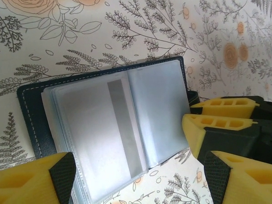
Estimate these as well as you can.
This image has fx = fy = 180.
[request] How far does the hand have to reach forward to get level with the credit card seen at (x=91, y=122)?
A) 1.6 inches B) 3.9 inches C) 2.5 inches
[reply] A)
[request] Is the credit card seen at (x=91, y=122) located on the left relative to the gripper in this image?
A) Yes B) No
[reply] A)
